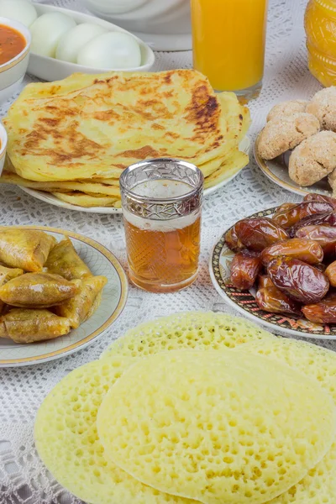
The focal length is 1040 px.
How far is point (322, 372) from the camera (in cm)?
61.6
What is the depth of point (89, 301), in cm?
67.2
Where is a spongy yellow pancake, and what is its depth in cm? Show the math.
Position in the image: (186, 333)
Edges: (102, 354), (270, 333)
Span in the image = sqrt((270 - 102)^2 + (354 - 333)^2) = 169 px
Actual span: about 10.6 cm
Distance = focal length * actual span / span in the image = 1040 * 10.6 / 169 = 65.2 cm
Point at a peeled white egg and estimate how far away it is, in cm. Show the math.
Position in the image: (111, 52)
Edges: (78, 54), (139, 49)
Span in the image = sqrt((139 - 78)^2 + (54 - 49)^2) = 61 px
Actual span: about 5.5 cm
Distance = focal length * actual span / span in the image = 1040 * 5.5 / 61 = 93.8 cm
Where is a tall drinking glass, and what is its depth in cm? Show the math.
Position in the image: (162, 223)
Edges: (162, 159), (164, 291)
Span in the image = sqrt((164 - 162)^2 + (291 - 159)^2) = 132 px
Actual span: about 9.1 cm
Distance = focal length * actual span / span in the image = 1040 * 9.1 / 132 = 71.7 cm
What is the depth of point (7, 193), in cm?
83.3
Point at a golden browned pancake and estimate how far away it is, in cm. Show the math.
Position in the image: (119, 123)
Edges: (8, 133), (244, 113)
Span in the image = sqrt((244 - 8)^2 + (133 - 113)^2) = 237 px
Actual span: about 19.0 cm
Distance = focal length * actual span / span in the image = 1040 * 19.0 / 237 = 83.4 cm
